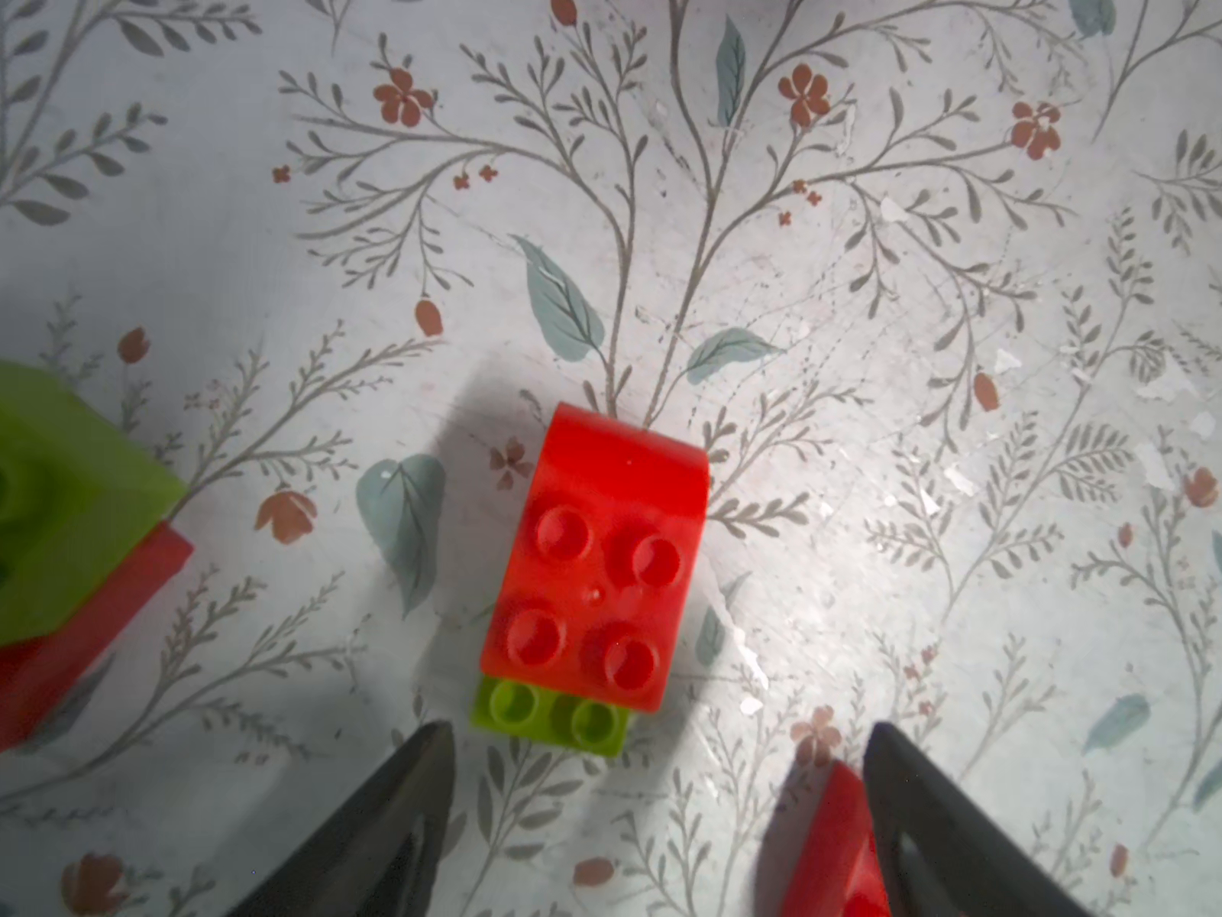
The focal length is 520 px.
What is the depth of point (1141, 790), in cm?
15.0
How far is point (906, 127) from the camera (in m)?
0.150
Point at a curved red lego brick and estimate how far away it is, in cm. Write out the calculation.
Pixel: (594, 555)
Edge pixels: (517, 537), (689, 580)
Size in pixels = sqrt((689 - 517)^2 + (580 - 537)^2) = 177 px
Physical size: about 3.1 cm
Depth = focal length * physical size / size in pixels = 520 * 3.1 / 177 = 9.1 cm
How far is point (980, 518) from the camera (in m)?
0.146
